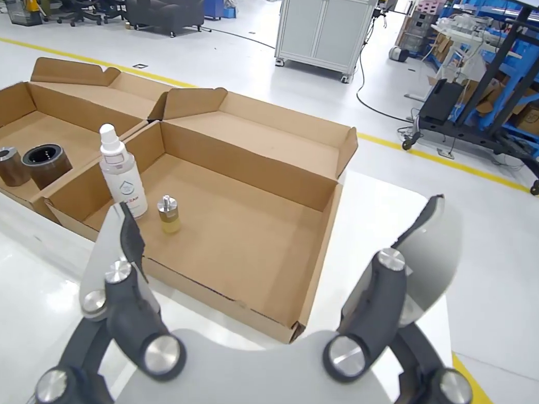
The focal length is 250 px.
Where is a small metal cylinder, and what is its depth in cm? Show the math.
Position in the image: (5, 166)
Opposite edges: (0, 149), (19, 185)
Apparent span = √((19 - 0)² + (185 - 149)²) = 41 px
Real span ≈ 6.0 cm
Distance from the camera = focal length × real span / apparent span = 250 × 6.0 / 41 = 36.6 cm
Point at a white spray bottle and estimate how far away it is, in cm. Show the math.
Position in the image: (119, 177)
Opposite edges: (103, 176), (136, 165)
Apparent span = √((136 - 103)² + (176 - 165)²) = 35 px
Real span ≈ 4.0 cm
Distance from the camera = focal length × real span / apparent span = 250 × 4.0 / 35 = 28.6 cm
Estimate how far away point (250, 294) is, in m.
0.296
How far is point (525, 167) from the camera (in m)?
1.807
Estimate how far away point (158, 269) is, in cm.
25.9
